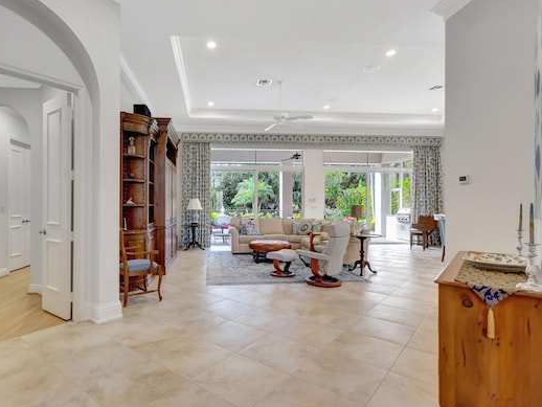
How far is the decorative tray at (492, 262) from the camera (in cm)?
184.1
